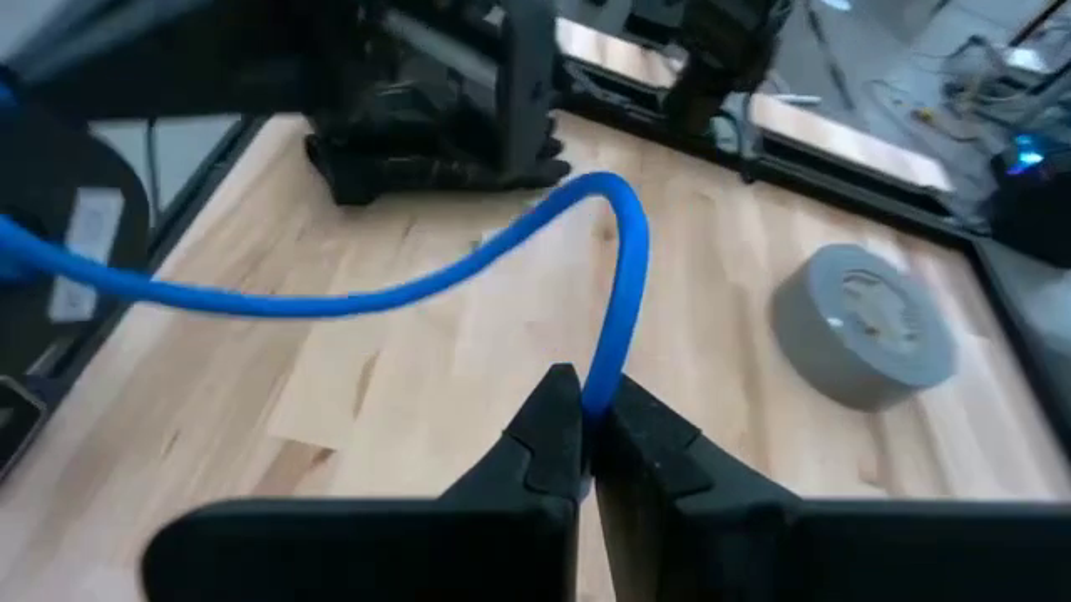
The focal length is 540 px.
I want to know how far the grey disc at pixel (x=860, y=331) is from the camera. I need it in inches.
16.2 inches
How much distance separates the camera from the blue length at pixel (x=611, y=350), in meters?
0.090 meters
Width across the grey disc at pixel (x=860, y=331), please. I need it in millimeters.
122 millimeters
